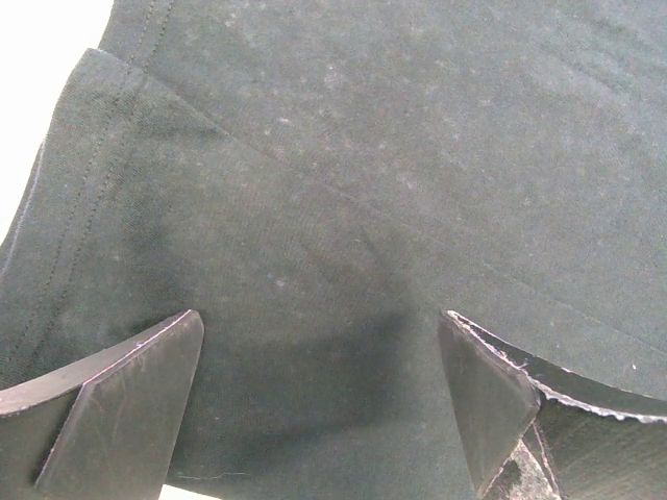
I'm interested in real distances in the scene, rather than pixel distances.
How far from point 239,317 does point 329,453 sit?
6.6cm

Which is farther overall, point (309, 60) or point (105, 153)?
point (309, 60)

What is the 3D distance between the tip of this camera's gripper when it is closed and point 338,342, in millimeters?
22

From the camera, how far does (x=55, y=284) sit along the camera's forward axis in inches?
5.62

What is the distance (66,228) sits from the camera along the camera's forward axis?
144mm

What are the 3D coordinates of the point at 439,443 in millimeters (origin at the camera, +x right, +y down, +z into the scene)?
(42, 81, 173)

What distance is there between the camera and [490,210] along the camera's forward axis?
185 millimetres

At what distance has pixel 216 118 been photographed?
15.9cm

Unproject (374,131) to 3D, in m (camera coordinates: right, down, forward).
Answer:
(0.015, -0.052, 0.174)

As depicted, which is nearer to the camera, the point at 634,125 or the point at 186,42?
the point at 186,42

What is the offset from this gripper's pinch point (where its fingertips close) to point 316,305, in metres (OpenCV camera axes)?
(-0.001, -0.003, 0.016)

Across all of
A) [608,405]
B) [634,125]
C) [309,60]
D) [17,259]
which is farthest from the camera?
[634,125]

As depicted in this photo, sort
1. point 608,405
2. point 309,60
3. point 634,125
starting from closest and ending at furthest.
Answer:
point 608,405
point 309,60
point 634,125

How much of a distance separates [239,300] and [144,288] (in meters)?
0.035

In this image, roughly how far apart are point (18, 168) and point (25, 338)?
0.060m

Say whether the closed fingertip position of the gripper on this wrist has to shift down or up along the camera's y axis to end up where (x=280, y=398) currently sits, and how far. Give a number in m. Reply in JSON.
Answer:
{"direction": "down", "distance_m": 0.032}

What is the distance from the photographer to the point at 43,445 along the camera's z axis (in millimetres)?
68

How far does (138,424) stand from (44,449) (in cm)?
3.3

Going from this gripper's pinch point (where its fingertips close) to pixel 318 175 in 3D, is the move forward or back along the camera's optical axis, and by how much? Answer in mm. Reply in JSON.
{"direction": "forward", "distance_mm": 19}

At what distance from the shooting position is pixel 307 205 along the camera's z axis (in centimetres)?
16.5

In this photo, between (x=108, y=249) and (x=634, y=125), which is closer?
(x=108, y=249)

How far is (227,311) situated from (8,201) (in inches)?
3.35

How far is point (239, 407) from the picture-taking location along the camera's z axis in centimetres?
15.5

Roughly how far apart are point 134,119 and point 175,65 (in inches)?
1.05

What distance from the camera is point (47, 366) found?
14.1 centimetres

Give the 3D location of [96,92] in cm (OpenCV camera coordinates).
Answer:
(-9.1, -6.0, 14.9)

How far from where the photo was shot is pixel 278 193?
0.534ft
